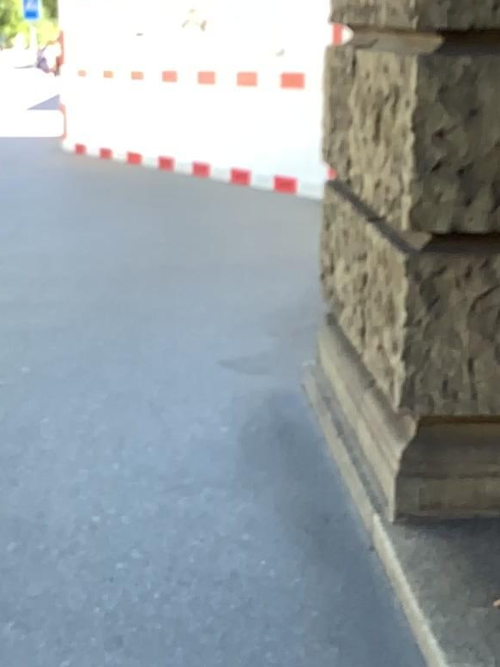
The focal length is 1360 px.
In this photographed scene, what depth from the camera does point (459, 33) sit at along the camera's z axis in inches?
136

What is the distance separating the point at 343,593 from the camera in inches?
137

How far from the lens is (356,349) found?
4632mm

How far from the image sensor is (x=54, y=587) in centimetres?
354

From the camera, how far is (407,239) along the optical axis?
11.8ft
